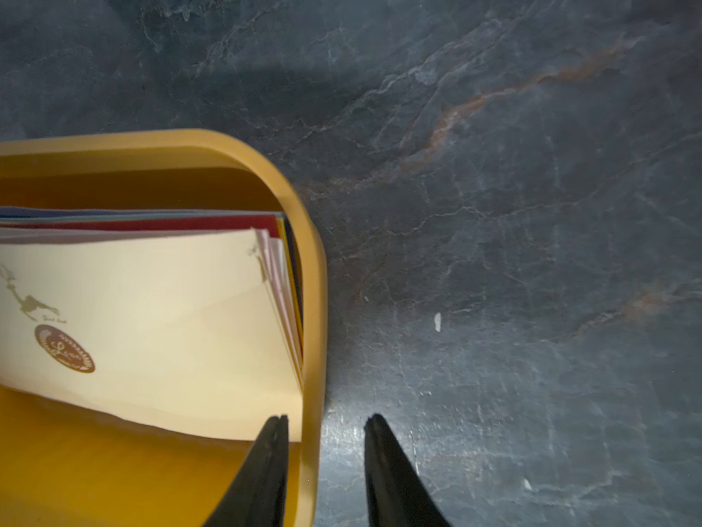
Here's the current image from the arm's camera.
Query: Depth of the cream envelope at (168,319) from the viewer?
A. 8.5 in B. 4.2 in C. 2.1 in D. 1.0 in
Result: B
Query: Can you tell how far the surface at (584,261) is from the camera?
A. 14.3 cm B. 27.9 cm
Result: A
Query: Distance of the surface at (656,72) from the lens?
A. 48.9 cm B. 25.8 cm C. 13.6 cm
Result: C
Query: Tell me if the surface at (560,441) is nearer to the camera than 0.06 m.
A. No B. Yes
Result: A
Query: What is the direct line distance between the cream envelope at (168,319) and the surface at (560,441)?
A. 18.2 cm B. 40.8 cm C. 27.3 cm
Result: A
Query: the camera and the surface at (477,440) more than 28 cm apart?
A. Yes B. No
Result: B
